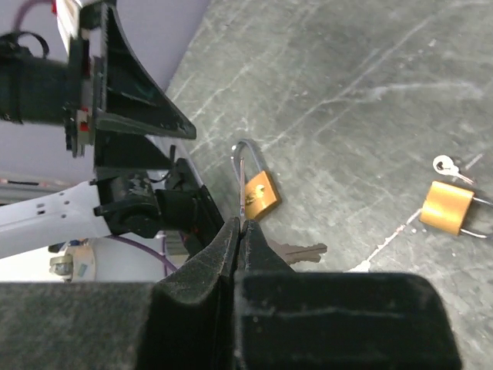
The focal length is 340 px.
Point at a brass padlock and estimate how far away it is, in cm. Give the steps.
Pixel: (449, 200)
Opposite edges: (459, 234), (473, 192)
Apparent size = √((473 − 459)² + (234 − 192)²) = 44 px
Real size ≈ 3.4 cm
Depth = focal length × real size / apparent size = 340 × 3.4 / 44 = 26.3 cm
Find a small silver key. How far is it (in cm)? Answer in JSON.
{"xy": [444, 166], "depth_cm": 27.9}
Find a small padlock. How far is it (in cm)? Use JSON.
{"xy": [261, 192], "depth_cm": 41.5}
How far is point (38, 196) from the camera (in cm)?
70.0
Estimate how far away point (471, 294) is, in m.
0.256
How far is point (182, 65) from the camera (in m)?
0.631
